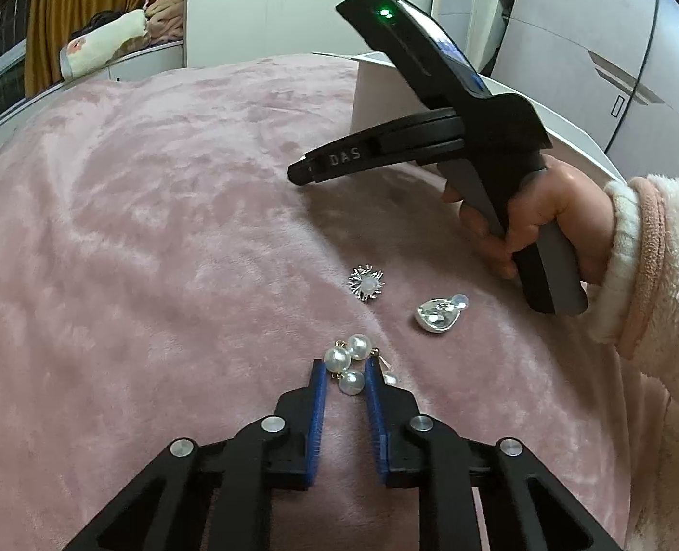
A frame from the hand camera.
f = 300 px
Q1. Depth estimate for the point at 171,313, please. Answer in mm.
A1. 111mm, roughly.

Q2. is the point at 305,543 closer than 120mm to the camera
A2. yes

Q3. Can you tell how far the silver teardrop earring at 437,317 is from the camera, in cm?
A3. Somewhere near 15cm.

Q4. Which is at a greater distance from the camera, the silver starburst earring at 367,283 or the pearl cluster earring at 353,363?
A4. The silver starburst earring is the more distant one.

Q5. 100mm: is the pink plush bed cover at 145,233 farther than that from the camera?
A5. yes

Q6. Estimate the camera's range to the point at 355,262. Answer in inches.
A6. Depth: 7in.

